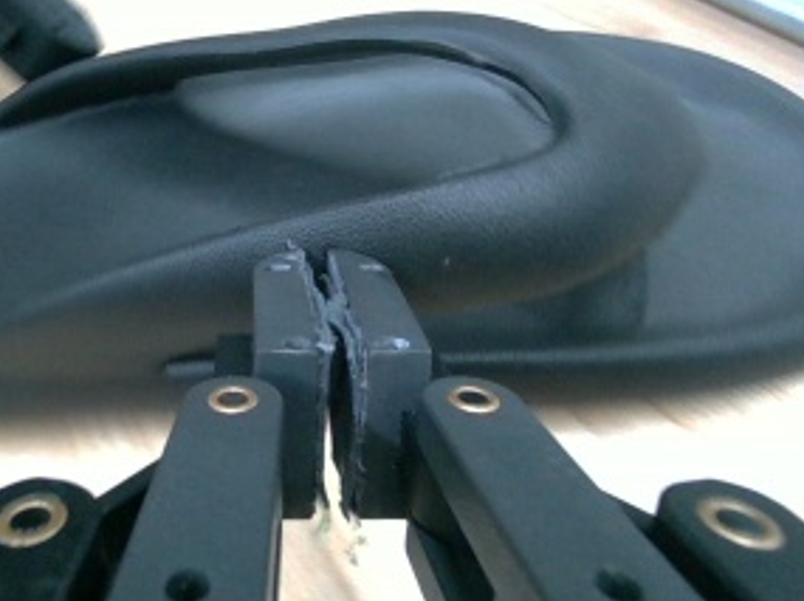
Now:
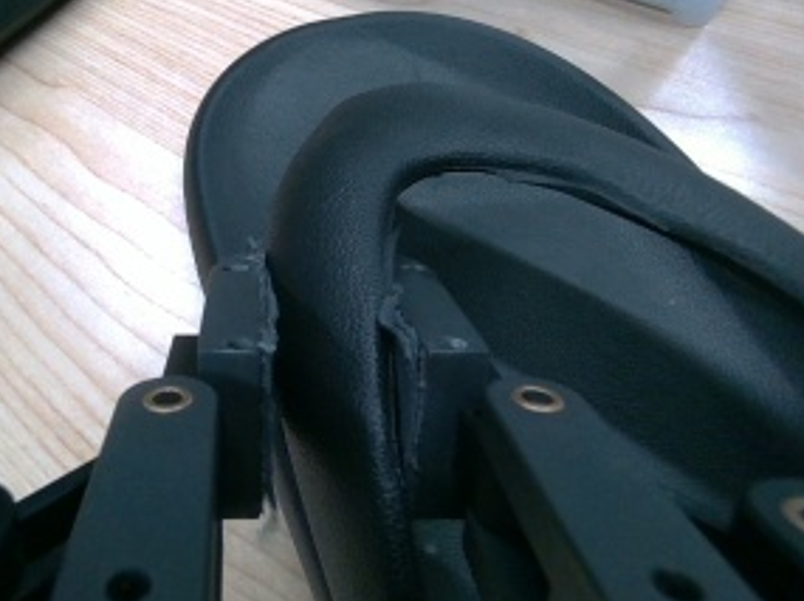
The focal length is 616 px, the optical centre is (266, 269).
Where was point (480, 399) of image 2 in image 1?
on the gripper
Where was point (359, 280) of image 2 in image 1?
moved
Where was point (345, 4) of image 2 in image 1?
out of view
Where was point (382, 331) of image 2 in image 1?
on the gripper
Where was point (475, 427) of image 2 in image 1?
on the gripper
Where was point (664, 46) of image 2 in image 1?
out of view
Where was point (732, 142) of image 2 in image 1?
out of view
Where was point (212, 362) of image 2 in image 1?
on the gripper
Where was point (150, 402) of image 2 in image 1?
on the gripper
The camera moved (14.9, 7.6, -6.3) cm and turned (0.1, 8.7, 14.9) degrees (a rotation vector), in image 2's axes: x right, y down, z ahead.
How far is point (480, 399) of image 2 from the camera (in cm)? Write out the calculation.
Same point in image 1: it moves with the camera, so can't triangulate
Depth ≈ 7.2 cm
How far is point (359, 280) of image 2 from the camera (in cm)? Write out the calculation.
Same point in image 1: it moved, so can't triangulate
Depth ≈ 8.9 cm
